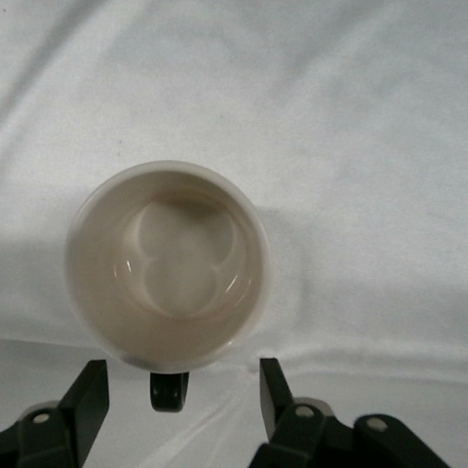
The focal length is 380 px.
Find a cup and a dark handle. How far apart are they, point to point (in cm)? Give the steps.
Cup: at (169, 268), depth ≈ 24.6 cm
Dark handle: at (169, 387), depth ≈ 18.2 cm
Gap across the image ≈ 5.3 cm
Depth gap = 24.6 − 18.2 = 6.4 cm
Distance = √(gap across the image² + depth gap²) = √(5.3² + 6.4²) = 8.3 cm
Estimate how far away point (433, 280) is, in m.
0.25
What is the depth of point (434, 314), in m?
0.25
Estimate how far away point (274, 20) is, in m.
0.25
